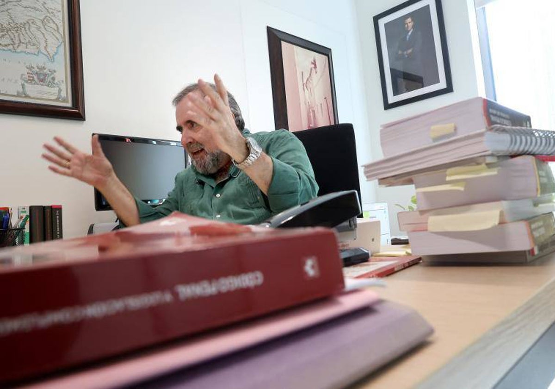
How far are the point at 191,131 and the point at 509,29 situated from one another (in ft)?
9.05

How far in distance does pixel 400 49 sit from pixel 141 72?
2.29 metres

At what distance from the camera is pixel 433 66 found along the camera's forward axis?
3.09 m

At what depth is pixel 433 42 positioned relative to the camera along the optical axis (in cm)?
309

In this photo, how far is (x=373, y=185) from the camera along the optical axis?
341 cm

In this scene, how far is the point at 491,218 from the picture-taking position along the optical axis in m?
0.50

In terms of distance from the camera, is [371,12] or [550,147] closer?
[550,147]

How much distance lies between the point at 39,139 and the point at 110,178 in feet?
1.91

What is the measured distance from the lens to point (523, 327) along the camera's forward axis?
0.32m

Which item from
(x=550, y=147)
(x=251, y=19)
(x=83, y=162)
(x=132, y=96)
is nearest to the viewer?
(x=550, y=147)

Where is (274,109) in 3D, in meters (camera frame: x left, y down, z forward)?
(0.02, -0.56, 2.55)

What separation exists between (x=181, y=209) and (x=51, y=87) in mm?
789

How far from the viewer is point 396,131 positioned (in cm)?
60

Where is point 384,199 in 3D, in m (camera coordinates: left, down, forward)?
(-0.92, 0.05, 3.35)

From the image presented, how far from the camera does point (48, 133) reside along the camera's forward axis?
5.10ft

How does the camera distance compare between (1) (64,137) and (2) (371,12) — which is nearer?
(1) (64,137)

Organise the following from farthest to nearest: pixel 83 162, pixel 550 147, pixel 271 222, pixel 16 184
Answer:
pixel 16 184 → pixel 83 162 → pixel 550 147 → pixel 271 222

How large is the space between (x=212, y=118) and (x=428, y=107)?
271 cm

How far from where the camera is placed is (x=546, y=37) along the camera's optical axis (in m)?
2.68

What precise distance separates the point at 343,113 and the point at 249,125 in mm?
1128

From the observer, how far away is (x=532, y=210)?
0.56m

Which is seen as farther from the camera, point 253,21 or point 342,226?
point 253,21

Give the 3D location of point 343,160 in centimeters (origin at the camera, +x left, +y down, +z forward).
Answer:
(-26, -13, 152)
